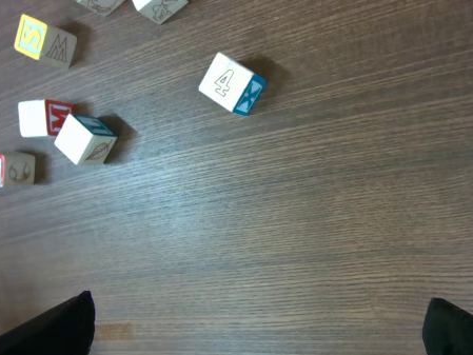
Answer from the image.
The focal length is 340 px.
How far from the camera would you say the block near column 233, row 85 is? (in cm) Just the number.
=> 22.9
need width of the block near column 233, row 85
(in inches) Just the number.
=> 1.6
